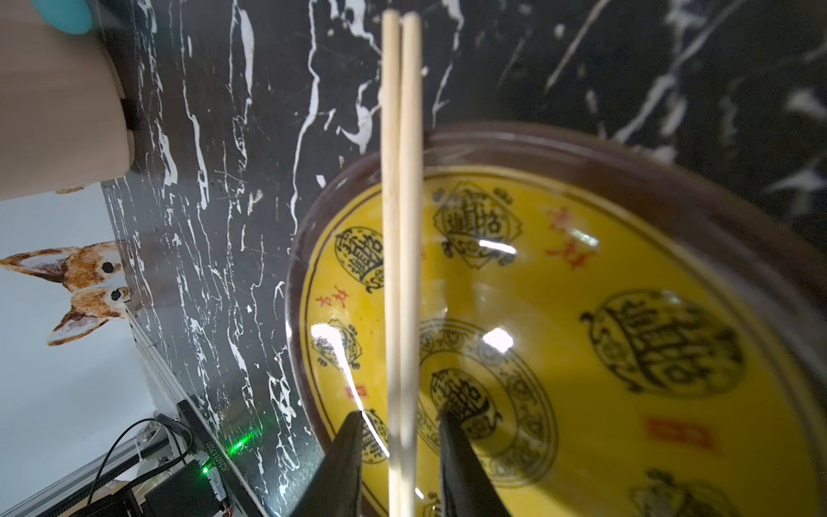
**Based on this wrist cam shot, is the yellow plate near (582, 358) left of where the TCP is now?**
No.

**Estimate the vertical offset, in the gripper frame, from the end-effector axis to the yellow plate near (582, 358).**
Up 4.0 centimeters.

